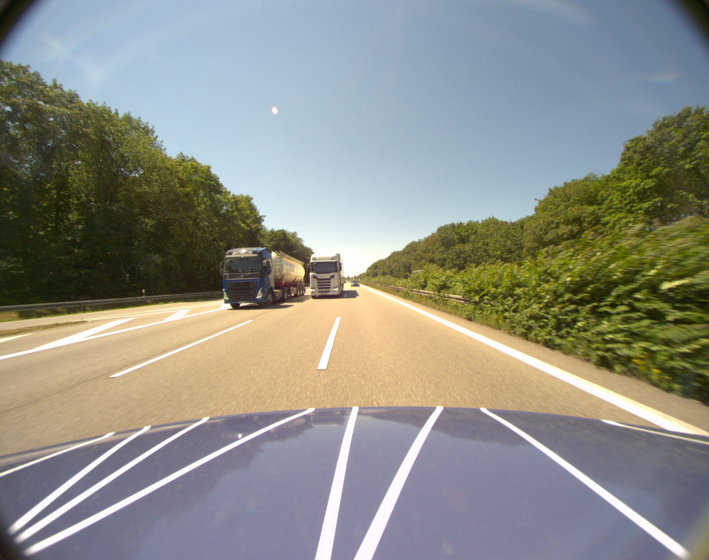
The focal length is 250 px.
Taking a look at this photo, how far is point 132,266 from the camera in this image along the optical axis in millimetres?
27738

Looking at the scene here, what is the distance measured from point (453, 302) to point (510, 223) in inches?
2568

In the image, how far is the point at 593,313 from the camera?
4608 millimetres

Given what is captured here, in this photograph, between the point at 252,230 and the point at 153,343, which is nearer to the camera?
the point at 153,343

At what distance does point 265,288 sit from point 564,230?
41.4 meters

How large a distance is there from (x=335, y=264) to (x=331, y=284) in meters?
2.58

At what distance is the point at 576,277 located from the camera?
5.46m

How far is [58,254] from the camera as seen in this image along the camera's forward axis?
2160 cm

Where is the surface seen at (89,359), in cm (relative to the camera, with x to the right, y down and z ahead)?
(-623, 178, 581)

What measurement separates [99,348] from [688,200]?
4360 cm

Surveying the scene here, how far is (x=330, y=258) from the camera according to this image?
69.1 ft

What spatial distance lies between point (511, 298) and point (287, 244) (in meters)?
67.3

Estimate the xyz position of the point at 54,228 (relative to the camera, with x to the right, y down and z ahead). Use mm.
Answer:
(-28932, -5231, 23929)

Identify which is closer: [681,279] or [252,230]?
[681,279]

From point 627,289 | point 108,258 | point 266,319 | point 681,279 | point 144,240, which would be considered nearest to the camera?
point 681,279

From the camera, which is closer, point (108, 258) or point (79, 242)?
point (79, 242)

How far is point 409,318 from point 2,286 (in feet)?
97.2

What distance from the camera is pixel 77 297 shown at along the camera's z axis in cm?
2109

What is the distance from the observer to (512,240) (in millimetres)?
57687

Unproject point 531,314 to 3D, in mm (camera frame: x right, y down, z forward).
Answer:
(4221, 767, 5990)

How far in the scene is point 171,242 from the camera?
90.9 ft

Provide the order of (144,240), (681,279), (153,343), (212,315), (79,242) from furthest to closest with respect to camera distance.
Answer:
(144,240), (79,242), (212,315), (153,343), (681,279)

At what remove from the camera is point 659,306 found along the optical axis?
3.75 metres
